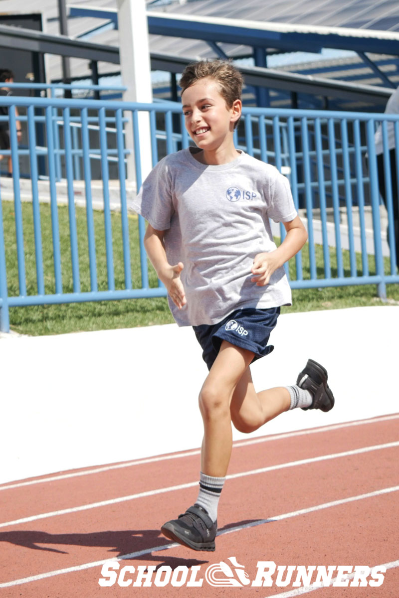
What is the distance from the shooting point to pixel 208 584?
6.26 meters

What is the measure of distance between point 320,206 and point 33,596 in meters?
9.92

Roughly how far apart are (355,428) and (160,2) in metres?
37.4

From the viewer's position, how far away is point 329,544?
278 inches

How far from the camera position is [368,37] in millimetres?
32844

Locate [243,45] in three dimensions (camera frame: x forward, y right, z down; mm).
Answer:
(37687, 972, -5660)

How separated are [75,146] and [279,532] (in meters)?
20.7

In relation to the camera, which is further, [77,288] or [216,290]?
[77,288]

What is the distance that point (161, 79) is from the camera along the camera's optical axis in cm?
4716

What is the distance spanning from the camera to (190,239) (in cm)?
701

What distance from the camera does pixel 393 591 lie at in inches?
235

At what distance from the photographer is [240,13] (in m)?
40.7

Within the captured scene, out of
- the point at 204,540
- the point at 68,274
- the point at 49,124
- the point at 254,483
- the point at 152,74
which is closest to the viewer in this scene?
the point at 204,540

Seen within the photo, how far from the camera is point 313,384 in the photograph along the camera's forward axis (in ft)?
28.6

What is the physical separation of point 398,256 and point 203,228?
11061 millimetres

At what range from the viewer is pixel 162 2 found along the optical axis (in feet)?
157

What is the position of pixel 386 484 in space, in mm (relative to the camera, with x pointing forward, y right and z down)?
(8945, 990, 980)

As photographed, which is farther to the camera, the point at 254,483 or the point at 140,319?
the point at 140,319

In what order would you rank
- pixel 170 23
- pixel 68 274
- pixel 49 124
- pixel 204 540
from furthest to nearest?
pixel 170 23 > pixel 68 274 > pixel 49 124 > pixel 204 540

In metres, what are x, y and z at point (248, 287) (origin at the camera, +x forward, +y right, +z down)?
(6.93, 0.20, -0.05)

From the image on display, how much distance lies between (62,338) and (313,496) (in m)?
3.25

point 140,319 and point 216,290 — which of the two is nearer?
point 216,290

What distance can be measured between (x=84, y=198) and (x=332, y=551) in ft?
49.9
